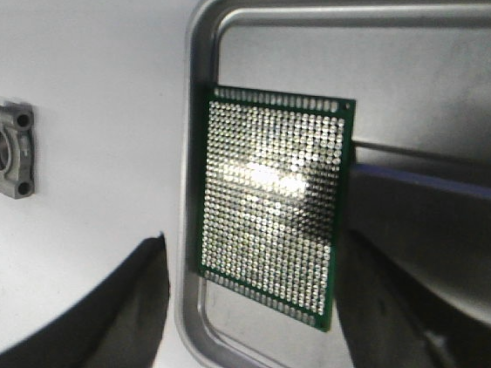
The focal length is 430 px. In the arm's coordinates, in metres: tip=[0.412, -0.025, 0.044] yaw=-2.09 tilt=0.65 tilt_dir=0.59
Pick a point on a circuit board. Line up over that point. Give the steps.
Circuit board: at (271, 212)
Going straight down, the gripper lands at: (312, 233)
Error right in the picture ≈ -0.017 m
Error up in the picture ≈ 0.005 m
Picture right, in the arm's axes = (cos(yaw), sin(yaw)) = (cos(-2.09), sin(-2.09)) = (-0.496, -0.868)
Picture up, in the arm's axes = (-sin(yaw), cos(yaw)) = (0.868, -0.496)
Move = error right * picture right + error up * picture up = -0.017 * (-0.496, -0.868) + 0.005 * (0.868, -0.496) = (0.013, 0.012) m
Target = tip + move = (0.412, -0.025) + (0.013, 0.012) = (0.425, -0.013) m
Length of the move = sqrt(0.013^2 + 0.012^2) = 0.018 m
Lined up before the move (within 0.02 m)? 0.018 < 0.02, so yes
